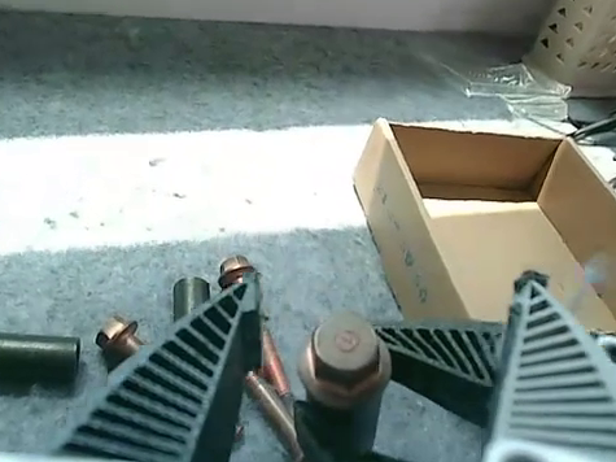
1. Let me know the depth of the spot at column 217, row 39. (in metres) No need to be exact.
0.47 metres.
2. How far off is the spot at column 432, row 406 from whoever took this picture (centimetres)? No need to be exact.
29 centimetres.
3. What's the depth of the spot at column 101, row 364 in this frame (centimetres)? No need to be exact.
26 centimetres.
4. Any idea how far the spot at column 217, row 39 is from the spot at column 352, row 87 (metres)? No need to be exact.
0.12 metres.
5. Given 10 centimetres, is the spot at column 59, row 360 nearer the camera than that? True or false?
False.
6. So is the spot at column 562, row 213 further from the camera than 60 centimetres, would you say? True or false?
False.
